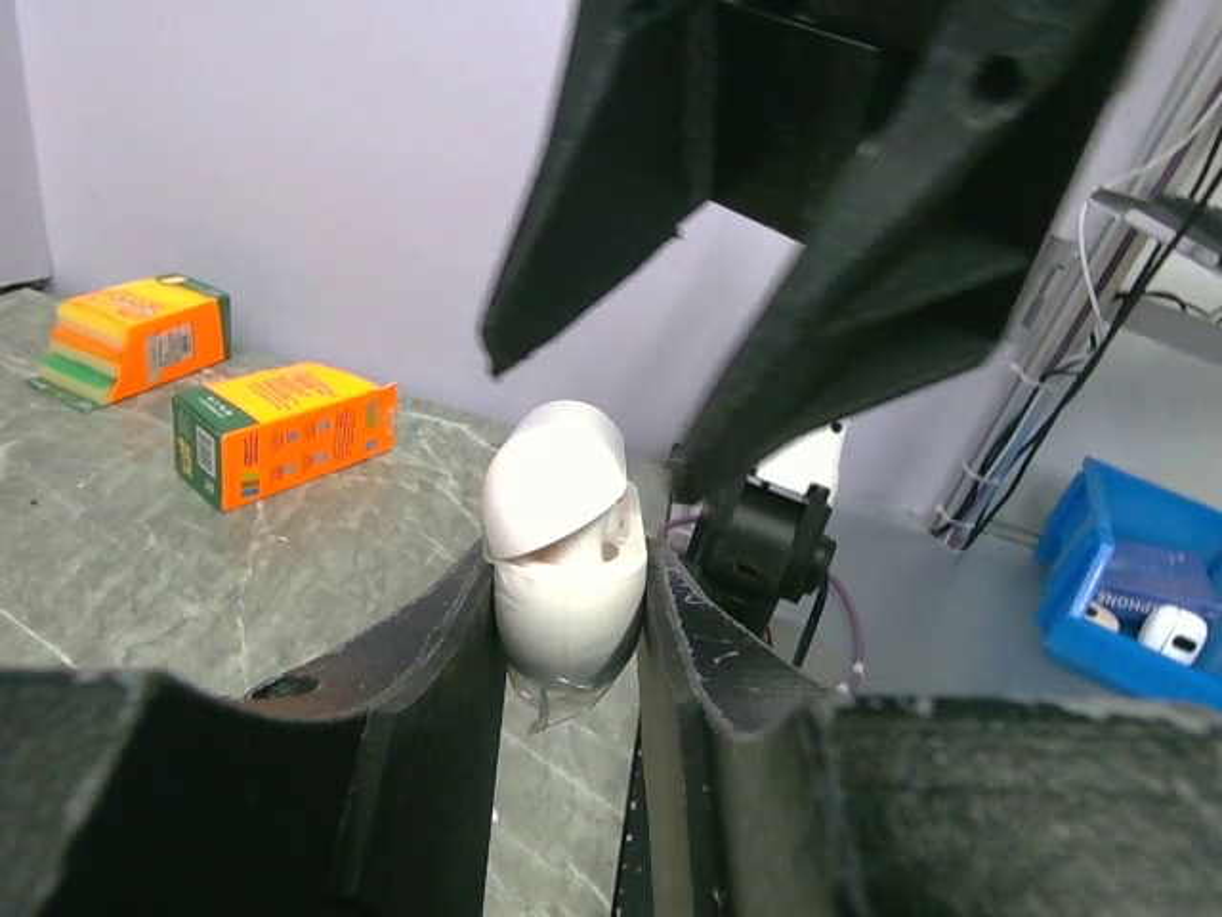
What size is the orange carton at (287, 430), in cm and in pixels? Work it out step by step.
Actual size ≈ 17.1 cm
Edge pixels: (176, 456), (395, 405)
Apparent size = √((395 - 176)² + (456 - 405)²) = 225 px
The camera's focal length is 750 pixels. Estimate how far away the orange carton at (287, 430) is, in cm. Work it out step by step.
Distance from the camera = focal length × actual size / apparent size = 750 × 17.1 / 225 = 57.0 cm
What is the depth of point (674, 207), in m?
0.183
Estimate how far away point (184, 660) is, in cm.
43.9
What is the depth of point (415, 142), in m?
0.699
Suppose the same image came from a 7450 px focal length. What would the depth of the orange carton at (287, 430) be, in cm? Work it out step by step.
Distance from the camera = focal length × actual size / apparent size = 7450 × 17.1 / 225 = 566.2 cm
